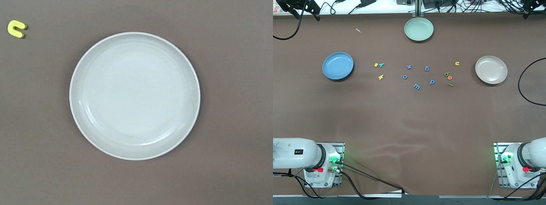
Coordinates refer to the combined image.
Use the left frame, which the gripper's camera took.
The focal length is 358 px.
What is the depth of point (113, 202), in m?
0.610
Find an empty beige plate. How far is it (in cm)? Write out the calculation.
Location: (135, 95)
Opposite edges: (69, 96), (200, 96)
Span in pixels = 200 - 69 = 131 px
Physical span ≈ 20.0 cm
Distance = focal length × physical span / span in pixels = 358 × 20.0 / 131 = 54.7 cm
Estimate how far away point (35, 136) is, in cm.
58.7
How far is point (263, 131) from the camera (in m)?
0.574
